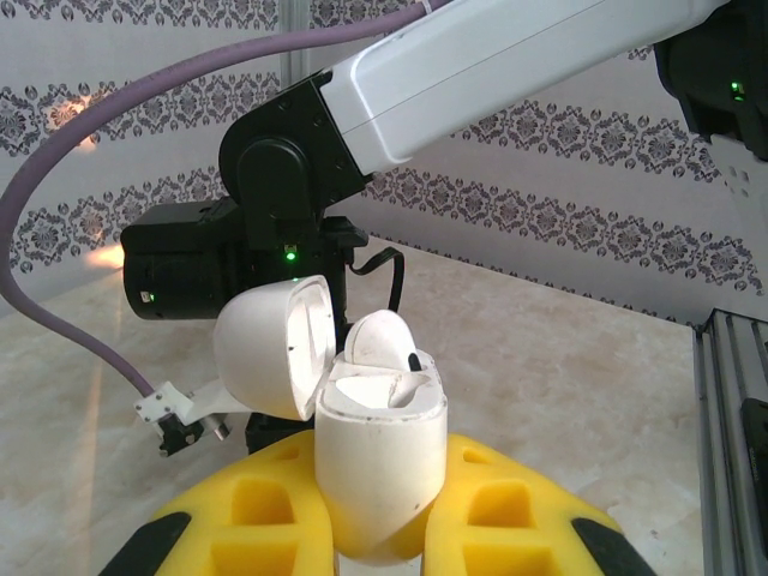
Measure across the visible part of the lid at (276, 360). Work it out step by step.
True size ≈ 2.2 cm
Edges: (266, 284), (285, 418)
Apparent size = √((285 − 266)² + (418 − 284)²) = 135 px
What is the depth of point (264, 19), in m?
0.759
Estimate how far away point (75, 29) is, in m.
0.532
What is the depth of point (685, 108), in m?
0.269
